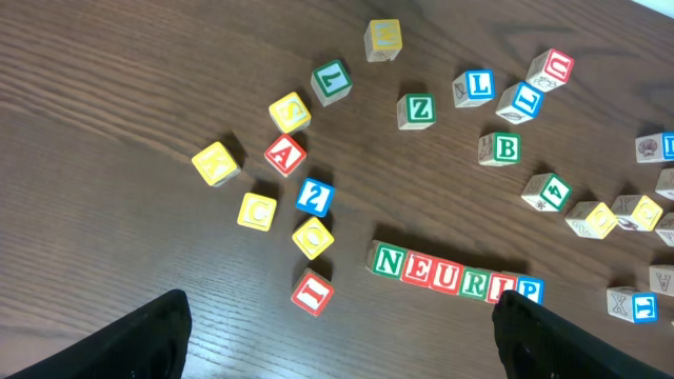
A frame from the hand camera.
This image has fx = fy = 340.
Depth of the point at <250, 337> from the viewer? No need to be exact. About 13 in
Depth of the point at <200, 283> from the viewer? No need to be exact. About 13 in
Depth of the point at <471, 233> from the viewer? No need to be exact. About 15 in
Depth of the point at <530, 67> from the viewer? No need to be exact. About 15 in
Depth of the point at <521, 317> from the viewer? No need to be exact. About 3 in
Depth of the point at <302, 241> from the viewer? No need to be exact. About 13 in
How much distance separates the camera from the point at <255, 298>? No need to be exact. About 13 in
